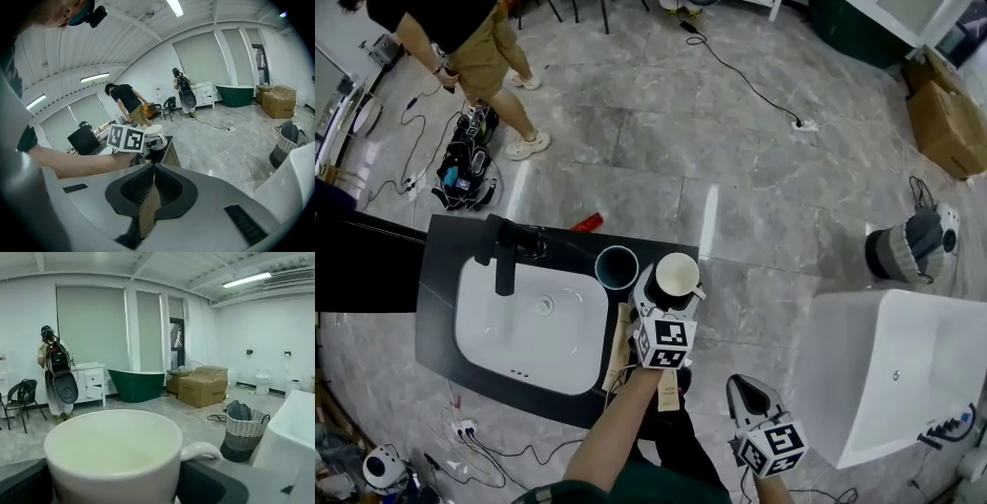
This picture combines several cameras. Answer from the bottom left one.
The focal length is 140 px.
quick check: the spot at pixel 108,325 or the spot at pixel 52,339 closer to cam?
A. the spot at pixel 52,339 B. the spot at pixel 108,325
A
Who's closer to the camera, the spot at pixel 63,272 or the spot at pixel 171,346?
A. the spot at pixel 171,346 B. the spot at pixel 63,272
B
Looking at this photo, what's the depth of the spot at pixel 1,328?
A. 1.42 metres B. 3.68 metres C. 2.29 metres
A
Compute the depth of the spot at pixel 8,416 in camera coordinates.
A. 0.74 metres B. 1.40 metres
B
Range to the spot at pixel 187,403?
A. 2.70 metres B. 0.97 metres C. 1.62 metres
A
